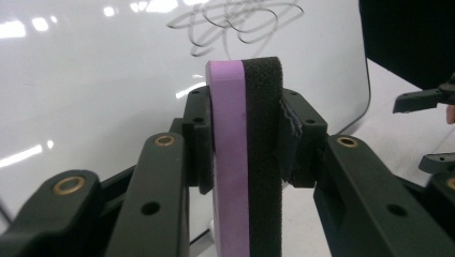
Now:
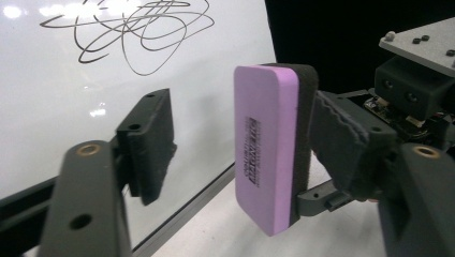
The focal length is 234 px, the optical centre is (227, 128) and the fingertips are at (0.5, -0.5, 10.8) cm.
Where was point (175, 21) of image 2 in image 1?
[268, 14]
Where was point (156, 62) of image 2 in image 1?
[250, 54]
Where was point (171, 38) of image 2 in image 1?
[263, 30]
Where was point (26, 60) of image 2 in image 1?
[156, 56]
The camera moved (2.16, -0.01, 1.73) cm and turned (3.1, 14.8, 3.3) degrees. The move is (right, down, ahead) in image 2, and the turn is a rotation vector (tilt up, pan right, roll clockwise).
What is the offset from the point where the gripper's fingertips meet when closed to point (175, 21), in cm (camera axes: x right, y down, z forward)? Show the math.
Same point in image 1: (268, 14)
Lens distortion: small
With the camera's turn undone = (268, 14) rotated by (-3.1, -14.8, -3.3) degrees = (201, 30)
Shift in x = 201 - 175 = 26 px
Pixels from centre = 201 - 227 = -26 px
Depth = (focal length * move right - pixels from centre * move ahead) / shift = (234 * 2.16 - (-26) * 1.73) / 26 = (505.44 - (-44.98)) / 26 = 550.42 / 26 = 21.2 cm
Right of the camera = (x - centre x) * depth / focal length = (175 - 227) * 21.2 / 234 = -4.7 cm
Down from the camera = (y - centre y) * depth / focal length = (21 - 128) * 21.2 / 234 = -9.7 cm
Offset = (right, down, depth) - fingertips = (-4.7, -9.7, 21.2) - (0.5, -0.5, 10.8) = (-5.2, -9.2, 10.4) cm
Between the fingers? no
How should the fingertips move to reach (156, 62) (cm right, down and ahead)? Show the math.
Same point in image 1: (250, 54)
Lens distortion: small
With the camera's turn undone = (250, 54) rotated by (-3.1, -14.8, -3.3) degrees = (185, 68)
Shift in x = 185 - 156 = 29 px
Pixels from centre = 185 - 227 = -42 px
Depth = (focal length * move right - pixels from centre * move ahead) / shift = (234 * 2.16 - (-42) * 1.73) / 29 = (505.44 - (-72.66)) / 29 = 578.1 / 29 = 19.9 cm
Right of the camera = (x - centre x) * depth / focal length = (156 - 227) * 19.9 / 234 = -6.0 cm
Down from the camera = (y - centre y) * depth / focal length = (62 - 128) * 19.9 / 234 = -5.6 cm
Offset = (right, down, depth) - fingertips = (-6.0, -5.6, 19.9) - (0.5, -0.5, 10.8) = (-6.5, -5.1, 9.1) cm
Between the fingers? no
